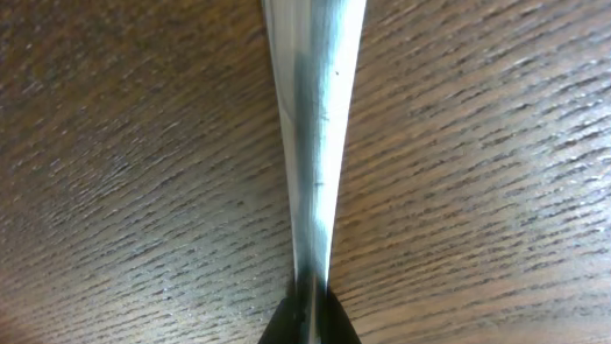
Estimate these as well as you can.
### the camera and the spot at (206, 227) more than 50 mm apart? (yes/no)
yes

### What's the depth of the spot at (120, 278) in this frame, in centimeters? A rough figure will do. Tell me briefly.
The spot at (120, 278) appears at a camera distance of 10 cm.

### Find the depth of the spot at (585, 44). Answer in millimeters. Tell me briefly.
The estimated depth of the spot at (585, 44) from the camera is 58 mm.

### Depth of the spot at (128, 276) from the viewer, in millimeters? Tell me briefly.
From where the picture was taken, the spot at (128, 276) is about 97 mm away.

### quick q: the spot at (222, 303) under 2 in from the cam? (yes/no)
no

